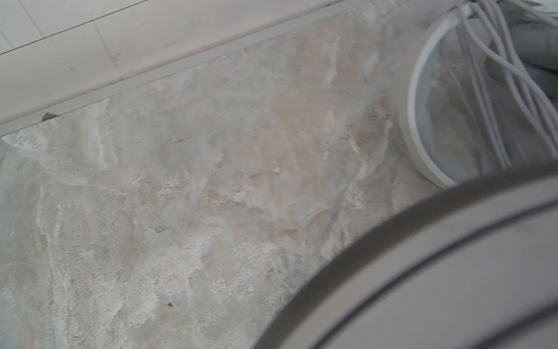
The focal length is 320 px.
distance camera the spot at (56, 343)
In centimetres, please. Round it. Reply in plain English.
Relative to the camera, the spot at (56, 343) sits at a depth of 27 centimetres.
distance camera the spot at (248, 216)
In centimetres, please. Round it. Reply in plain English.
Relative to the camera, the spot at (248, 216) sits at a depth of 33 centimetres.
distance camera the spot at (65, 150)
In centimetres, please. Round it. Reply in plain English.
Relative to the camera, the spot at (65, 150) sits at a depth of 35 centimetres.
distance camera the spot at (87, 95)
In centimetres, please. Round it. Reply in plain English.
Relative to the camera, the spot at (87, 95) sits at a depth of 40 centimetres.
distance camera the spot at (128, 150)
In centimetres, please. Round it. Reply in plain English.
Relative to the camera, the spot at (128, 150) sits at a depth of 36 centimetres.
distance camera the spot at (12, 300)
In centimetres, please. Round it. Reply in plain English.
Relative to the camera, the spot at (12, 300) sits at a depth of 28 centimetres.
